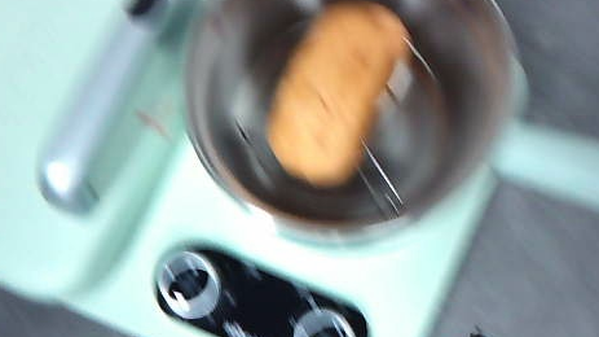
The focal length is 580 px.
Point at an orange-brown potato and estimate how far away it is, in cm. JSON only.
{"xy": [340, 66], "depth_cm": 27.1}
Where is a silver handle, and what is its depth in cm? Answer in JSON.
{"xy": [76, 144], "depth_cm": 28.8}
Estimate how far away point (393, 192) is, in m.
0.289
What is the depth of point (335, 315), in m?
0.325
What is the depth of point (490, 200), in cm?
40.2
